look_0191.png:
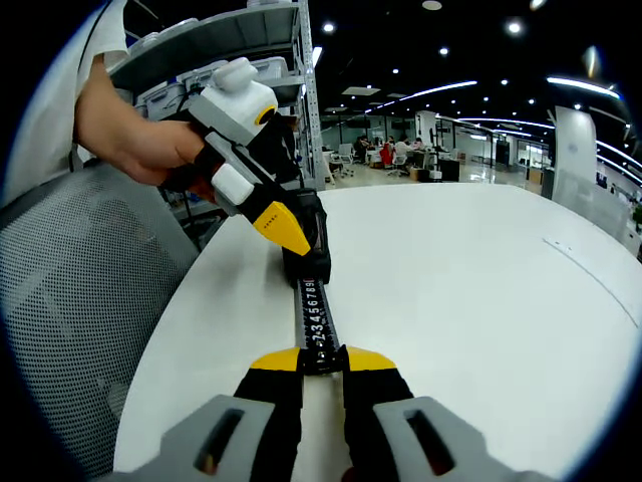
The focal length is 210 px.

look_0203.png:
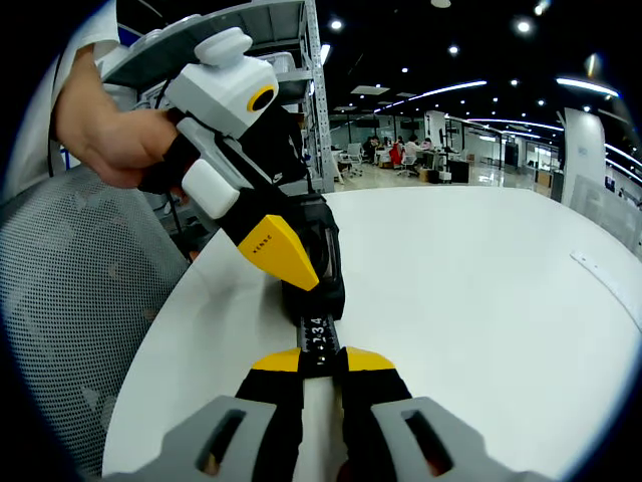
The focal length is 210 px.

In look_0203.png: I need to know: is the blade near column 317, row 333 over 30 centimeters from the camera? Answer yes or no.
No.

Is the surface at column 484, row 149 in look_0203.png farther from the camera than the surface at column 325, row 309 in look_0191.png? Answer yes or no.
Yes.

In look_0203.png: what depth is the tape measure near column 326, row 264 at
13.9 centimeters.

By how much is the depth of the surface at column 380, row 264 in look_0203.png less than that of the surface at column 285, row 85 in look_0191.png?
56.1 centimeters.

